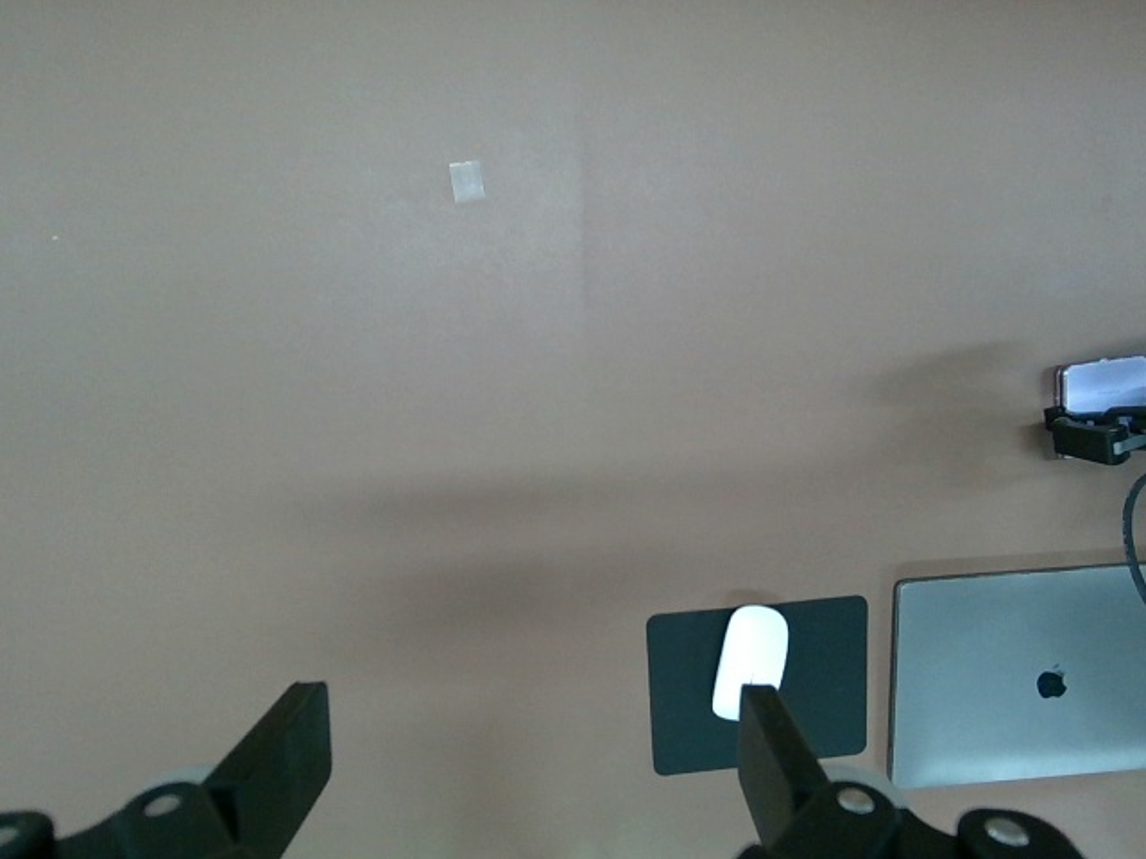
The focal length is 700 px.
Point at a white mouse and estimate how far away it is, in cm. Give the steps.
Pixel: (754, 654)
Edges: (720, 657), (783, 671)
Size in the image = sqrt((783 - 720)^2 + (671 - 657)^2) = 65 px
Real size ≈ 6.1 cm
Depth = focal length * real size / size in the image = 700 * 6.1 / 65 = 65.7 cm
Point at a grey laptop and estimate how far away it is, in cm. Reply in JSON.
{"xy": [1021, 666], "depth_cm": 66.0}
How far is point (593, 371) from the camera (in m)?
0.59
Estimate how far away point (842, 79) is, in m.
0.56
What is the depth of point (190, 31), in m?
0.53
